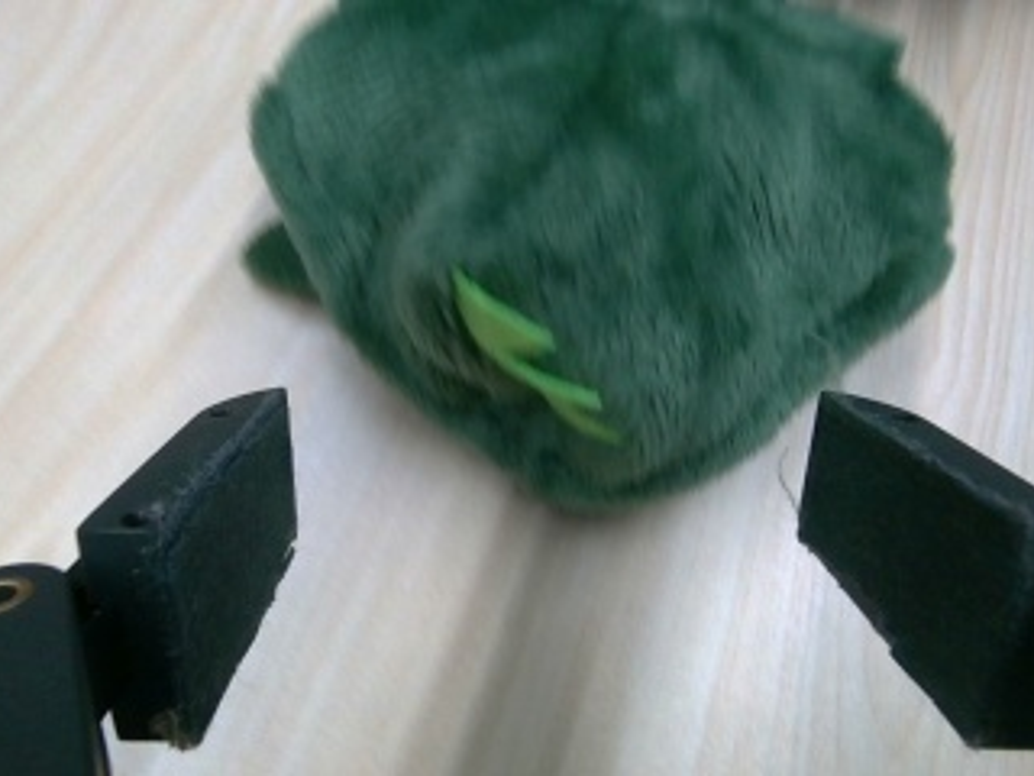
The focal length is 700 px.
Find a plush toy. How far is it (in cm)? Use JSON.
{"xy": [612, 211], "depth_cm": 12.0}
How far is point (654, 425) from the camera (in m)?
0.124
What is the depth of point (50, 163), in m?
0.213
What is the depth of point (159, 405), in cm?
17.9
